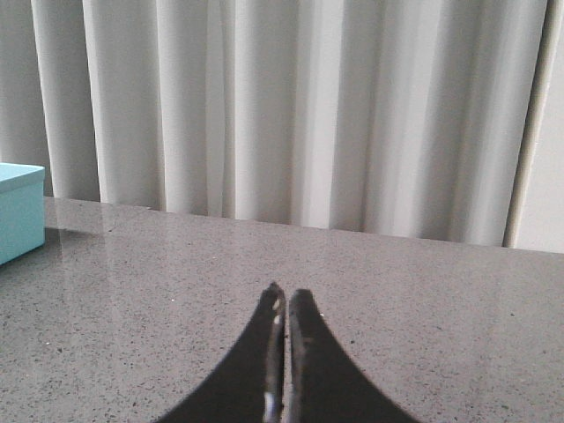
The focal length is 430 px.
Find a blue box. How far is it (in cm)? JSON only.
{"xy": [22, 211], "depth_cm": 52.3}
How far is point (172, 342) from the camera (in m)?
0.384
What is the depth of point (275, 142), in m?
0.685
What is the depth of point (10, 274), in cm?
49.3
